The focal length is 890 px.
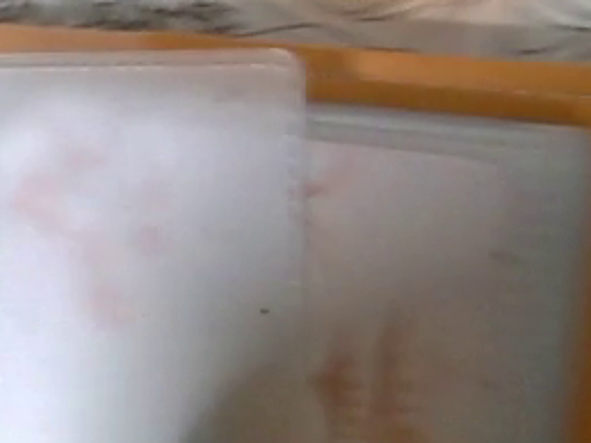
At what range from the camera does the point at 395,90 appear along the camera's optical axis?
0.316 ft

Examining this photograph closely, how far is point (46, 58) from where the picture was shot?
9.9 centimetres

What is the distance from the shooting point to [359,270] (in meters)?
0.095

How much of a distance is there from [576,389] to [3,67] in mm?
69

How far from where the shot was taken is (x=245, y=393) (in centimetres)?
9.7

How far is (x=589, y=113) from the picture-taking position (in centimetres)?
9.2

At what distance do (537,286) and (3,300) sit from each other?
0.189 feet

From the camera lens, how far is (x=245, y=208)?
0.094m

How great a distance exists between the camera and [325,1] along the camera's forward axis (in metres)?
0.098

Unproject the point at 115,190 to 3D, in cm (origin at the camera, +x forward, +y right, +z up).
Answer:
(9.5, -2.0, 0.3)

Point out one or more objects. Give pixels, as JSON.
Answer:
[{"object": "clear sleeve", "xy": [74, 304]}]

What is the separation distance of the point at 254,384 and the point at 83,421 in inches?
0.80

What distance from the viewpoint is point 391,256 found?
0.311 ft

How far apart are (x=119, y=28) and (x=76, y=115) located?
0.016m

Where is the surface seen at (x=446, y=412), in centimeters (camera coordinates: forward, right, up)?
(9.6, 1.5, -2.0)
